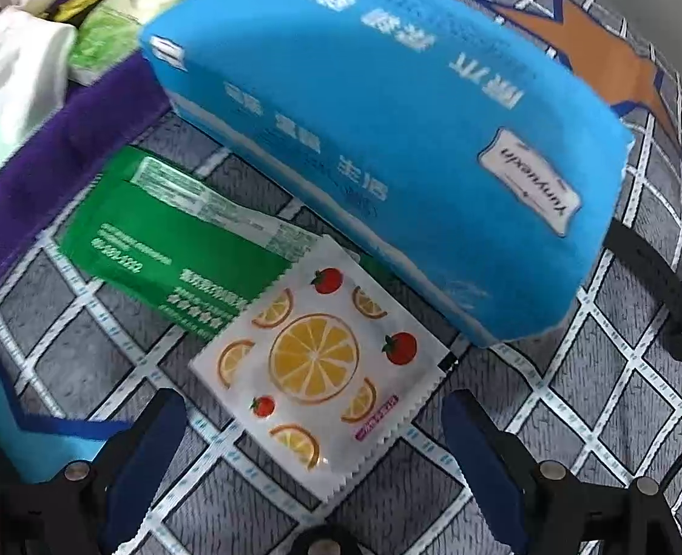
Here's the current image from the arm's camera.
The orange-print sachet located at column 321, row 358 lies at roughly 11.6 cm from the camera.
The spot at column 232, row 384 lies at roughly 11.0 cm from the camera.
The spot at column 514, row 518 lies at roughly 6.2 cm from the camera.
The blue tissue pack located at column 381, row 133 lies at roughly 8.1 cm from the camera.
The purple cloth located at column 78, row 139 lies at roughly 11.3 cm from the camera.
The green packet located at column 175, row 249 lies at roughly 12.6 cm from the camera.
